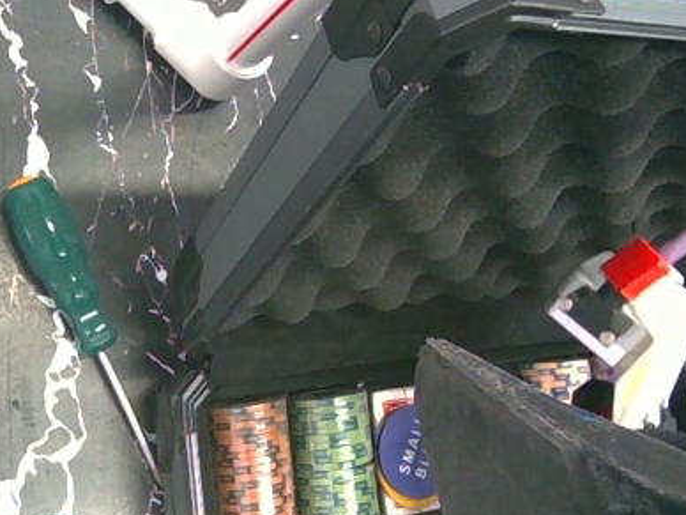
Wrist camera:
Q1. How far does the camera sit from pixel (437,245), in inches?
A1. 12.6

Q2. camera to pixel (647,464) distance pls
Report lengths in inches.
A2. 3.6

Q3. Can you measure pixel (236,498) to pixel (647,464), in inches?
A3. 10.8

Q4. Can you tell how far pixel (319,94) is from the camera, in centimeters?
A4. 21.9

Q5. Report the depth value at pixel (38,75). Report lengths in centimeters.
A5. 36.0

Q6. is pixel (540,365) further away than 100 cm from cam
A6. No.

